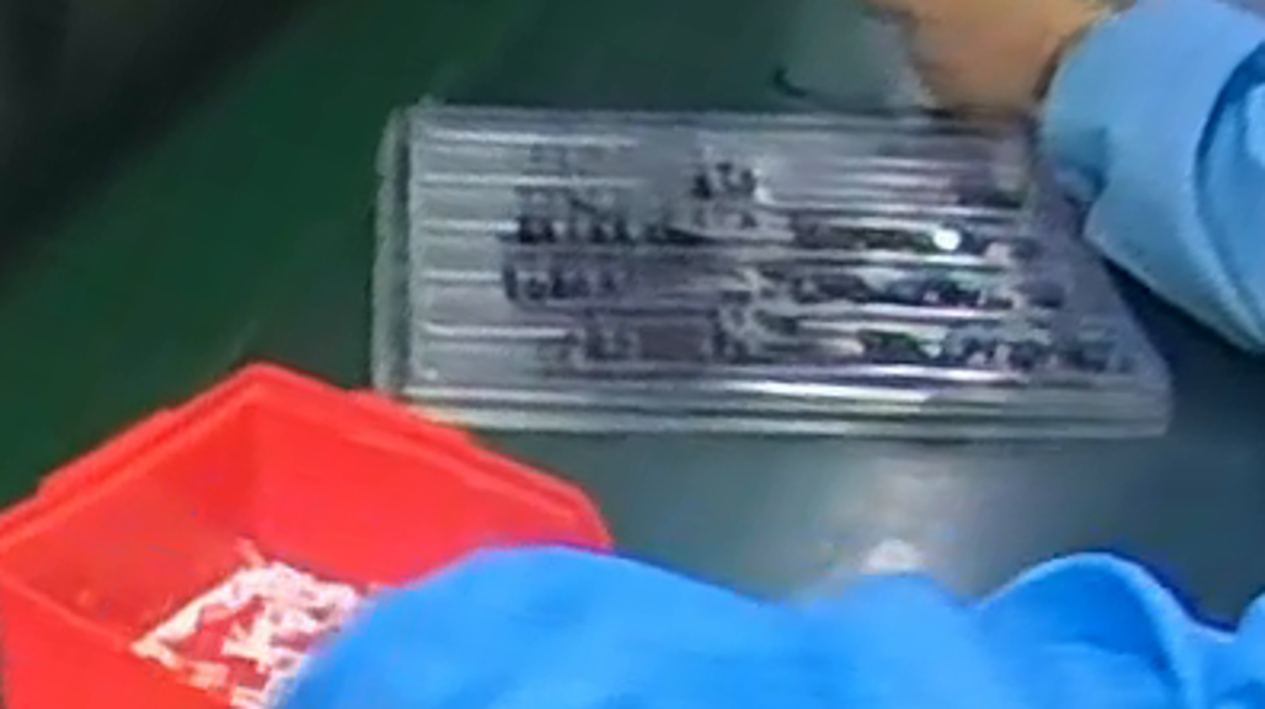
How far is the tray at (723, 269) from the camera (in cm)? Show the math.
Edge pixels: (372, 339), (1163, 358)
Real size ≈ 30.1 cm
Apparent size = √((1163 − 372)² + (358 − 339)²) = 791 px
Focal length ≈ 2130 px
Depth = focal length × real size / apparent size = 2130 × 30.1 / 791 = 81.1 cm
